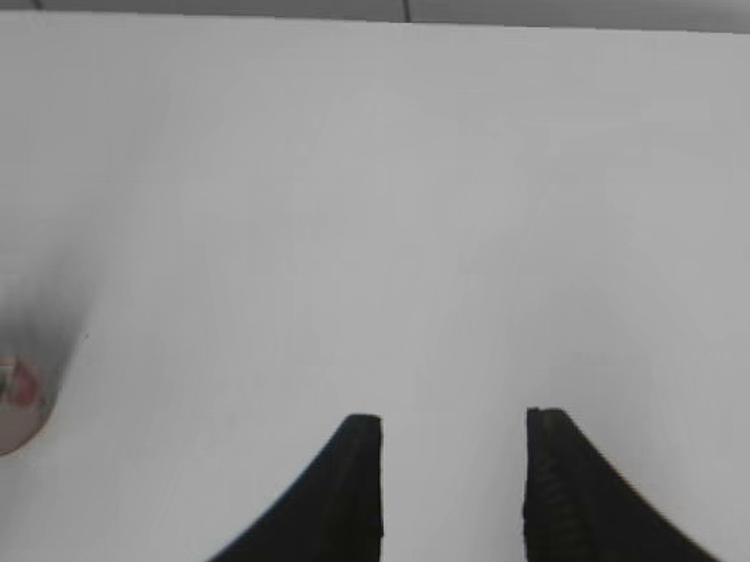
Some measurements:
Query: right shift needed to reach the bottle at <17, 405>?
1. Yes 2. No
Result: 2.
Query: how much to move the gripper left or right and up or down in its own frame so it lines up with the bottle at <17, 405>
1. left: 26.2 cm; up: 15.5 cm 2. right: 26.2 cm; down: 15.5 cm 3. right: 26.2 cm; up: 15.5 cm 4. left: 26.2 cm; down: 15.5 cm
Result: 4.
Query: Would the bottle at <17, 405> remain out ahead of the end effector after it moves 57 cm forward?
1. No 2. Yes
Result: 1.
